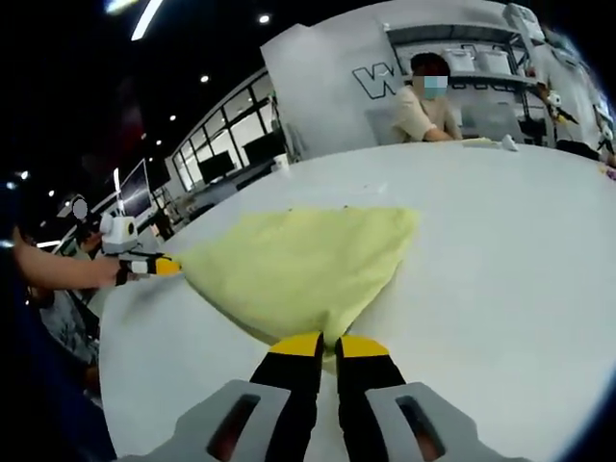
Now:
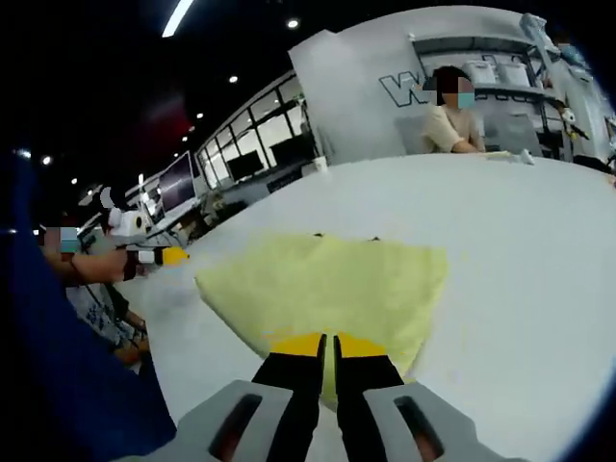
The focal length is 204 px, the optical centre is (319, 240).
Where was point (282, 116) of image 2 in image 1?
[255, 115]
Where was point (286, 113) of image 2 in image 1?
[258, 111]
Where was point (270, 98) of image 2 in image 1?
[243, 97]
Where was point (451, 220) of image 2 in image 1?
[411, 227]
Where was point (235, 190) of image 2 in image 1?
[206, 192]
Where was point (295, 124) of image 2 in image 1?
[267, 122]
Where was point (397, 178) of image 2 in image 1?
[357, 173]
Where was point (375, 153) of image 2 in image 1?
[348, 147]
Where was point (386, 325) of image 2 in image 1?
hidden
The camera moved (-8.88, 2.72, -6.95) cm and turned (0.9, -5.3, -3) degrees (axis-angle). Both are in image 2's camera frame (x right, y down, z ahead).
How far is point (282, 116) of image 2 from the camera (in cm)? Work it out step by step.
Same point in image 1: (255, 115)
Lens distortion: too large to triangulate
Depth by eye: about 367.9 cm
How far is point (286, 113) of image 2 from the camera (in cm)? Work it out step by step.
Same point in image 1: (258, 111)
Lens distortion: too large to triangulate
Depth by eye: about 359.8 cm
